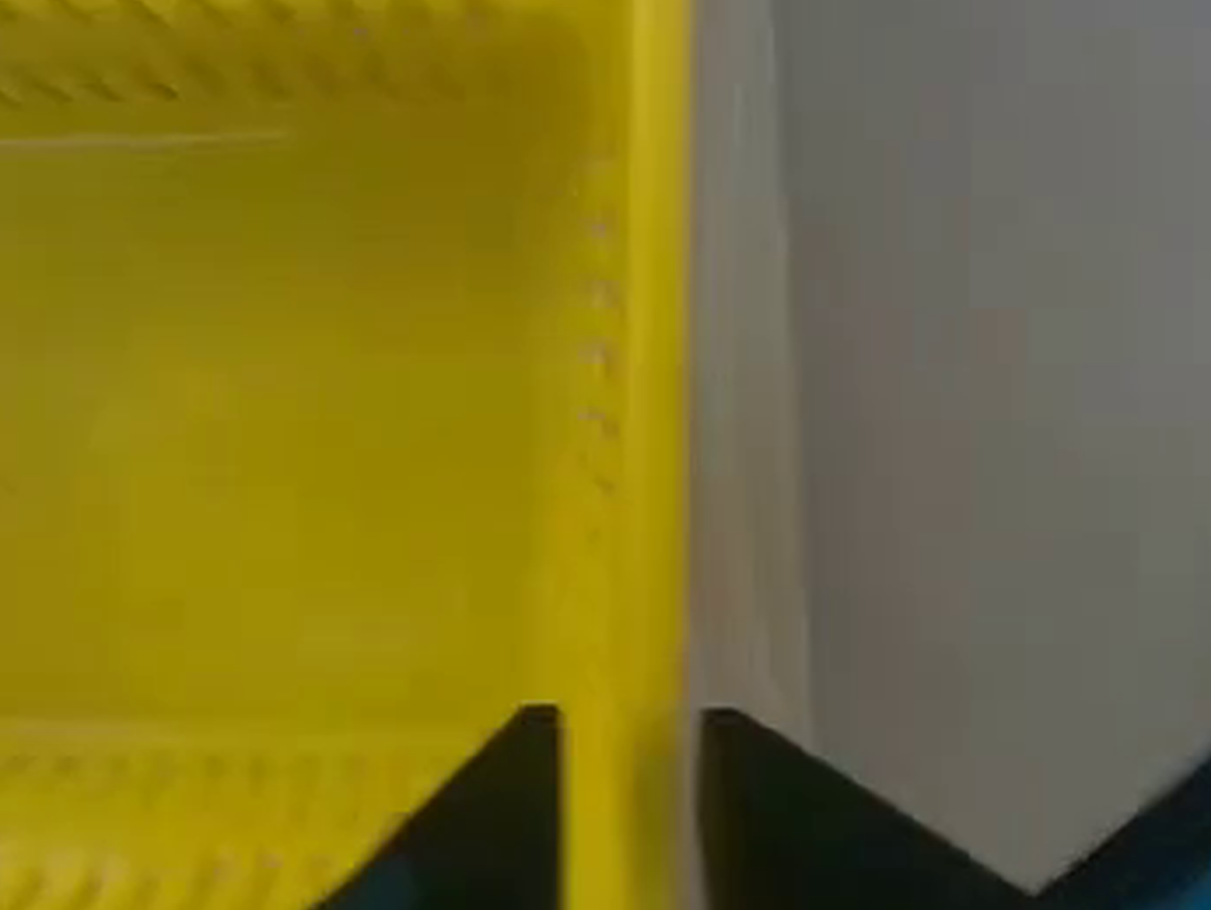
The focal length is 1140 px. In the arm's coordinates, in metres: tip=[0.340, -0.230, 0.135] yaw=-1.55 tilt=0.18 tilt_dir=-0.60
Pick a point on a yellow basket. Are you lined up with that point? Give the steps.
Yellow basket: pixel (33, 442)
Going straight down, the gripper lands at: (542, 568)
Offset right in the image ≈ -0.085 m
Offset up in the image ≈ 0.022 m
Image right, in the arm's axes = (cos(yaw), sin(yaw)) = (cos(-1.55), sin(-1.55)) = (0.021, -1.000)
Image up, in the arm's axes = (-sin(yaw), cos(yaw)) = (1.000, 0.021)
Move = offset right · image right + offset up · image up = -0.085 · (0.021, -1.000) + 0.022 · (1.000, 0.021) = (0.020, 0.085) m
New position = tip + move = (0.340, -0.230) + (0.020, 0.085) = (0.360, -0.145) m
Distance to move = √(0.020² + 0.085²) = 0.087 m
Lined up (within 0.02 m)? 0.087 ≥ 0.02, so no
